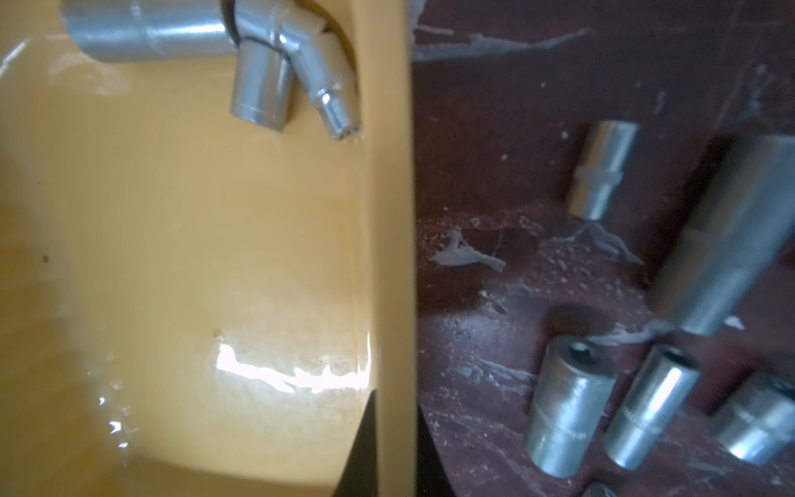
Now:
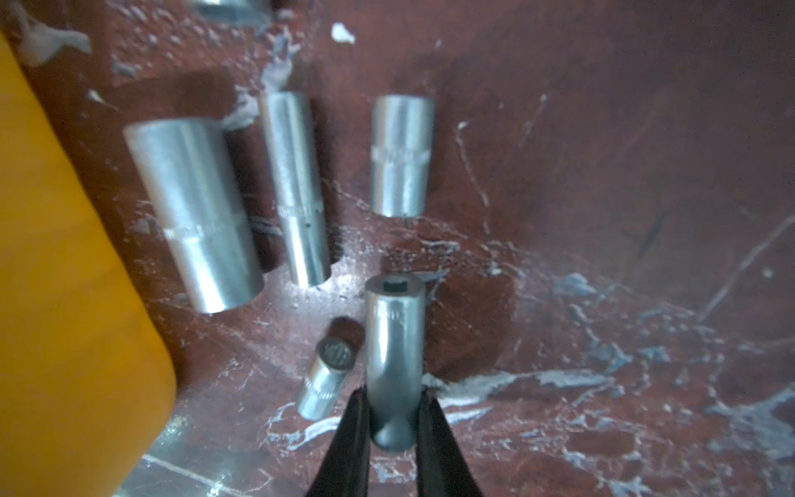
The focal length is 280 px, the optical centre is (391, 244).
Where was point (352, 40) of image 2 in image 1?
[741, 328]
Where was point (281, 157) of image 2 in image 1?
[662, 397]
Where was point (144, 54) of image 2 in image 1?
[548, 285]
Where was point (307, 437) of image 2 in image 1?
out of view
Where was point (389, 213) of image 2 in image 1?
[741, 454]
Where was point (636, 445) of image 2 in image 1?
out of view
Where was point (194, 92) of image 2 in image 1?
[576, 316]
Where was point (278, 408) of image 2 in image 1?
out of view
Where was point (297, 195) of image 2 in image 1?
[659, 418]
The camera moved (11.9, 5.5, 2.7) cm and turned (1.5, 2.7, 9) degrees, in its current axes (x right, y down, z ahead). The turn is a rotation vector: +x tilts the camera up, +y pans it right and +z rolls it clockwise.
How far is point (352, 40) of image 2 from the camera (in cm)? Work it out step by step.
Same point in image 1: (741, 328)
Lens distortion: small, but non-square pixels can throw off triangulation
Depth by eye ≈ 6.6 cm
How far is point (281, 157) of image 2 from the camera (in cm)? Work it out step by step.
Same point in image 1: (662, 397)
Lens distortion: small, but non-square pixels can throw off triangulation
Depth by eye ≈ 6.8 cm
